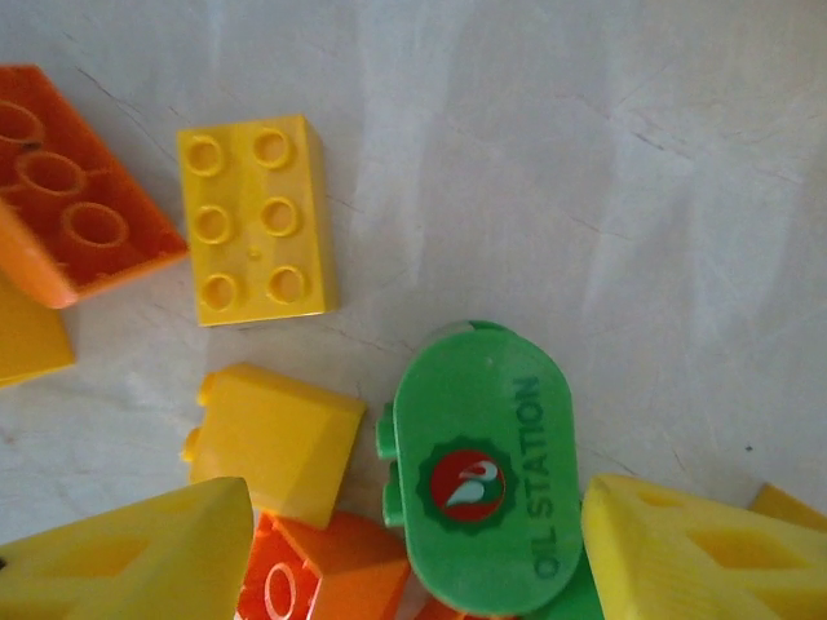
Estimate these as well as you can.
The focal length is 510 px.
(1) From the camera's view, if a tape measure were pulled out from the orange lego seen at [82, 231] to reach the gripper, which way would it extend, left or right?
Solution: right
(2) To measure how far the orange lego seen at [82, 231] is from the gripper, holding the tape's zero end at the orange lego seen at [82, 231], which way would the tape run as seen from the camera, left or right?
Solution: right
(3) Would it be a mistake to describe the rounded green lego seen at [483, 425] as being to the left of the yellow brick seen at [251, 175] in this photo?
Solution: yes
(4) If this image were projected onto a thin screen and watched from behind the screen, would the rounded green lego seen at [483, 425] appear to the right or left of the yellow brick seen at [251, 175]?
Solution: left
